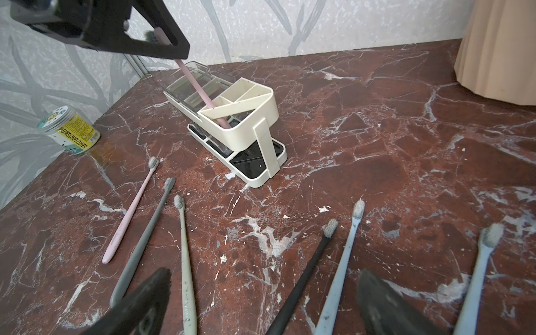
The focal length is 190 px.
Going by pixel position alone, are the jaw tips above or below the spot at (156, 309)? above
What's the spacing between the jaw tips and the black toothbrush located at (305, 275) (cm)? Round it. 13 cm
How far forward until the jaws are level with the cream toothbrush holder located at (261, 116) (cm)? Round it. 17 cm
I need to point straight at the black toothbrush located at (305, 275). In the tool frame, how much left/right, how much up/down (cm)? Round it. right: 5 cm, down: 10 cm
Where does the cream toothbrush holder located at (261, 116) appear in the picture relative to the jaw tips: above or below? above
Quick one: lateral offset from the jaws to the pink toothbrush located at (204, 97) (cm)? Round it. left: 7 cm
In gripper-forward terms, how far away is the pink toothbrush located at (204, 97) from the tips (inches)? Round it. 7 in
